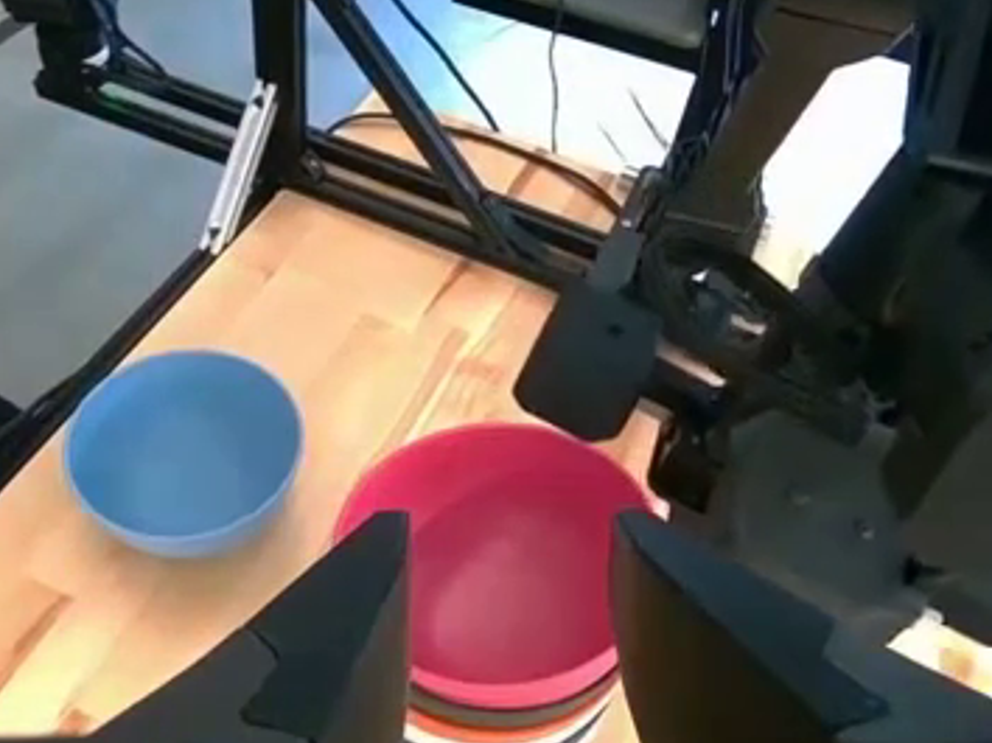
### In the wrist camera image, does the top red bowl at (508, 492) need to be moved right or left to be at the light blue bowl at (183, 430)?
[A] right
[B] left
B

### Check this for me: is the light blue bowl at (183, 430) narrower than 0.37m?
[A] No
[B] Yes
B

